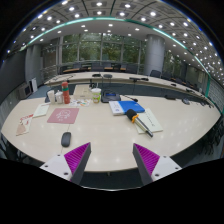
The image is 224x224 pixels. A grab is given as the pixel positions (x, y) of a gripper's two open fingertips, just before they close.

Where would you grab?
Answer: [[60, 141], [72, 137]]

